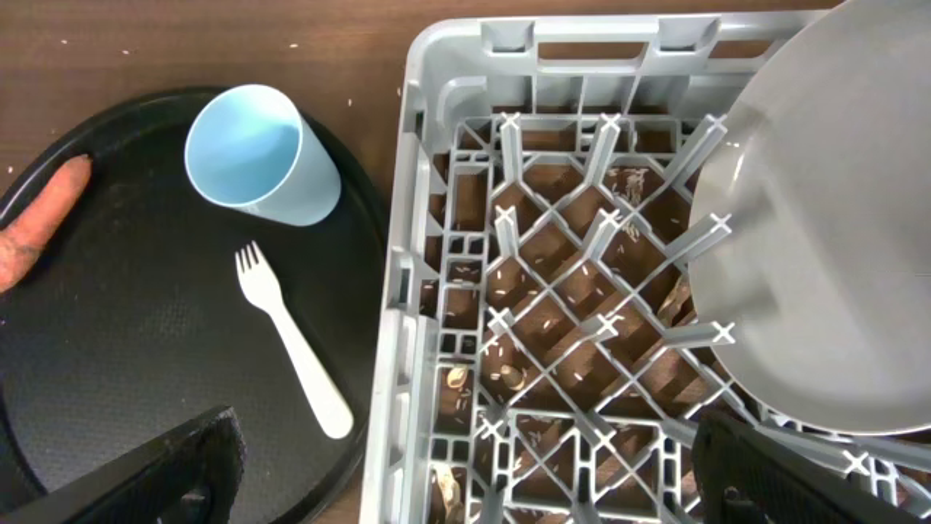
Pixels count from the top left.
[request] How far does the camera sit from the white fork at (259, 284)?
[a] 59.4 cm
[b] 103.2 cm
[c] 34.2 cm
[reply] c
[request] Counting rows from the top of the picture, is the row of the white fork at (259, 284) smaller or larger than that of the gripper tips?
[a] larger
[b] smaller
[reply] b
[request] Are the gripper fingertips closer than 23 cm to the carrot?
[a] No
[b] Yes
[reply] a
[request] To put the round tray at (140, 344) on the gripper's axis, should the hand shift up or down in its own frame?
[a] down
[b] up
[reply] a
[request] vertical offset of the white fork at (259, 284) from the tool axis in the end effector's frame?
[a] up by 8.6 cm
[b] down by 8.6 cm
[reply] b
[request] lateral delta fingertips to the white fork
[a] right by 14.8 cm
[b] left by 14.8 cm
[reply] b
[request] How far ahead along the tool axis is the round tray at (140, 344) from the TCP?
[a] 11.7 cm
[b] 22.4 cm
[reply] b
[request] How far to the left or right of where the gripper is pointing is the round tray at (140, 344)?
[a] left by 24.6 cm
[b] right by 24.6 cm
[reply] a
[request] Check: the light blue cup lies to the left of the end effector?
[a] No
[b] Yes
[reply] b
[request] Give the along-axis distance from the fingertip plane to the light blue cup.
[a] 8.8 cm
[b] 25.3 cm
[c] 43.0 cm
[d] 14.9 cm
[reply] b
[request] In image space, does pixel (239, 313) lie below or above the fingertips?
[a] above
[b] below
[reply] a
